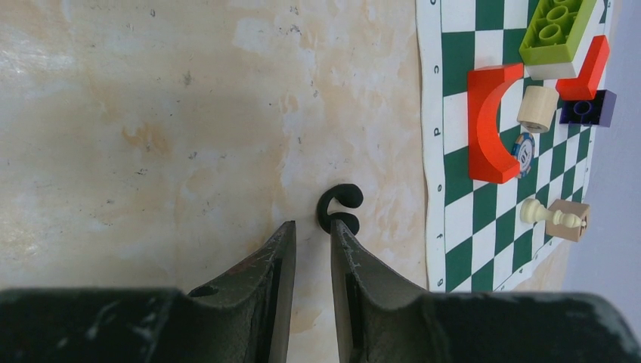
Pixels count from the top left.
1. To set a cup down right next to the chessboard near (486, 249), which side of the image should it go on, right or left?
right
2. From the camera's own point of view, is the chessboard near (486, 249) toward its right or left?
right
